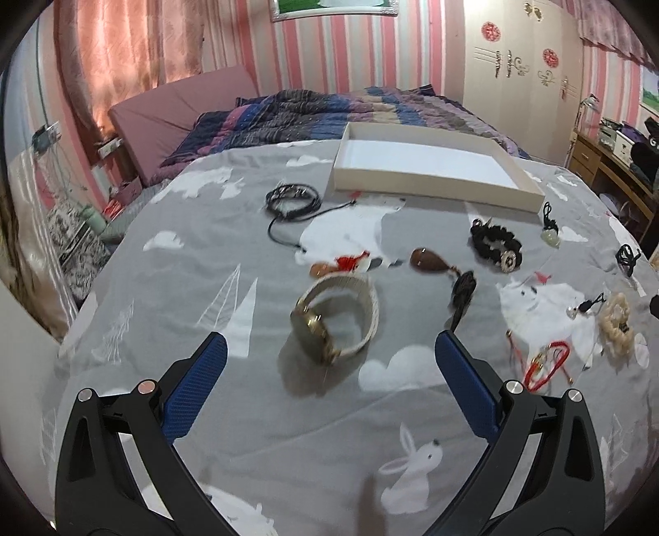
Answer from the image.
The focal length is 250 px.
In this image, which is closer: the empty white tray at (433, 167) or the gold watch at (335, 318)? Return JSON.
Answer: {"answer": "gold watch"}
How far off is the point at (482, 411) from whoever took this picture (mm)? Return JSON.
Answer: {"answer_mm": 62}
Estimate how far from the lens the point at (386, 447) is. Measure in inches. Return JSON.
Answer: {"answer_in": 5.2}
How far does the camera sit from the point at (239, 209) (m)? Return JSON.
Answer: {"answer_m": 0.326}
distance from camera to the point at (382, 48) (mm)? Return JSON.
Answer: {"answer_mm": 1962}
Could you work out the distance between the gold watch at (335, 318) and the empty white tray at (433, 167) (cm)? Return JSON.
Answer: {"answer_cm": 32.3}
